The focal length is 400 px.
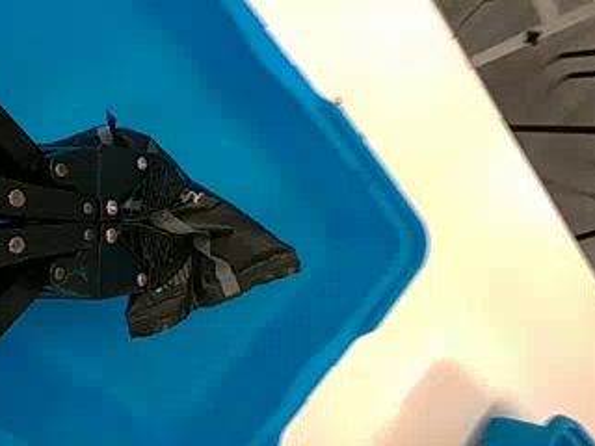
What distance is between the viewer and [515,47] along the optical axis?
105.9 cm

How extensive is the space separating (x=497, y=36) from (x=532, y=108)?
311mm

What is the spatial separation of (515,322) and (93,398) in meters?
0.384

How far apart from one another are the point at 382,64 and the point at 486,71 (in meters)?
1.281

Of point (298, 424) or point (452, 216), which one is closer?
point (298, 424)

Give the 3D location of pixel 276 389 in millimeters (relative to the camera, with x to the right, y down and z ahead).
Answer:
(-12, 100, 241)

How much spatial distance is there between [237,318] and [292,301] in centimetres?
4.2

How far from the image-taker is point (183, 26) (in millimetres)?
248

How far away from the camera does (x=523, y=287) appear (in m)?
0.409

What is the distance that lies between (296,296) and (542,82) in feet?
5.422

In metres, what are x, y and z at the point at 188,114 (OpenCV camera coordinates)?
(-0.072, -0.073, 0.271)

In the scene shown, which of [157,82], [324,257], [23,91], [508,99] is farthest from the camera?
[508,99]

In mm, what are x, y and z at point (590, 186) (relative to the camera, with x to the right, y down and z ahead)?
(1253, -155, 1643)

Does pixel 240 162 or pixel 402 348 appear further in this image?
pixel 402 348

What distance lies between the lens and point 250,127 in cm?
28.1

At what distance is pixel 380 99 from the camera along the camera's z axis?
1.097ft

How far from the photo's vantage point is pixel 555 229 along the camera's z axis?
1.401ft

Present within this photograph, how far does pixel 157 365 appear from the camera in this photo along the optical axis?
0.267m

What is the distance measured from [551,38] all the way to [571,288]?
4.969ft

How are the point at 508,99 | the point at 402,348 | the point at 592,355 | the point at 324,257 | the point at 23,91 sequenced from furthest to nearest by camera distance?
the point at 508,99 → the point at 592,355 → the point at 402,348 → the point at 324,257 → the point at 23,91

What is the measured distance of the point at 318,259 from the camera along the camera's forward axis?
311mm

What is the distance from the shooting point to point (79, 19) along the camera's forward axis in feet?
0.809

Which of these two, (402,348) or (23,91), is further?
(402,348)
